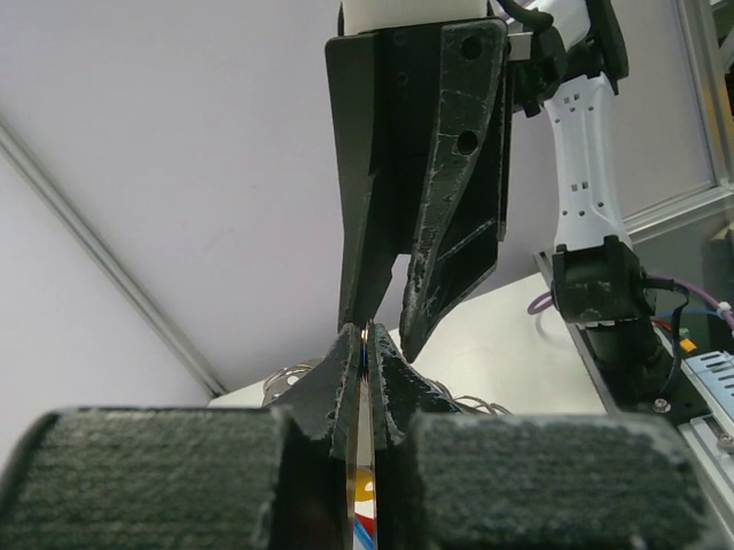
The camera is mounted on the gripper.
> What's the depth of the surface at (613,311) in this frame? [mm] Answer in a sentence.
That's 417 mm.
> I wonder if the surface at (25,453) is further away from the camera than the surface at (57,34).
no
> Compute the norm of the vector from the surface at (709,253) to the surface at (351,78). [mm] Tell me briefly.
Somewhere around 718 mm.
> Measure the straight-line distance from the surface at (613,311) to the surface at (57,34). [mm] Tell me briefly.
Estimated: 864 mm.
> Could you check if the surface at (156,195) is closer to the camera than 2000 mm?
yes
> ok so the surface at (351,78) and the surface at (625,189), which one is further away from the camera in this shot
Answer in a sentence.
The surface at (625,189) sits farther back.
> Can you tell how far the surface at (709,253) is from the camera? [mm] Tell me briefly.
Somewhere near 669 mm.
